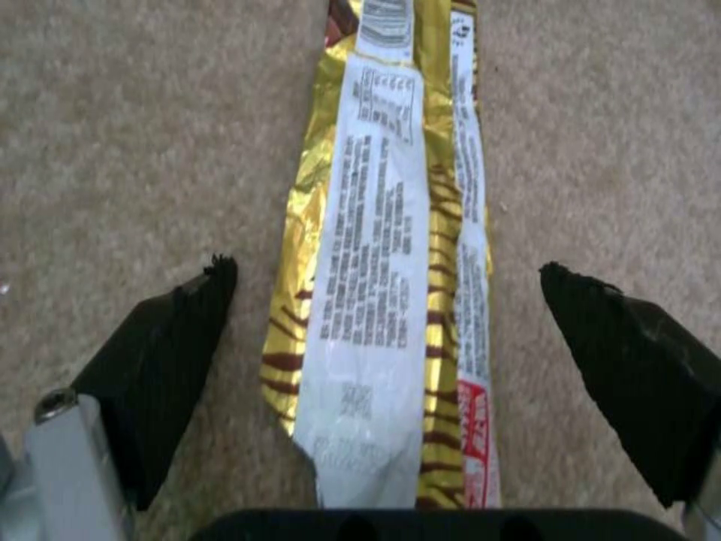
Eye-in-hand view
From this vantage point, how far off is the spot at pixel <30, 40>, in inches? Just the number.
5.3
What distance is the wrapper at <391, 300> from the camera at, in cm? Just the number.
11.0
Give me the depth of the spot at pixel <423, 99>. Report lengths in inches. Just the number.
6.0
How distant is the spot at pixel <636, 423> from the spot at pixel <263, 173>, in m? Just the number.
0.123
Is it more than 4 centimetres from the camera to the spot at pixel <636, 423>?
Yes.
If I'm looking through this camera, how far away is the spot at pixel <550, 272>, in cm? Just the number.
11.8
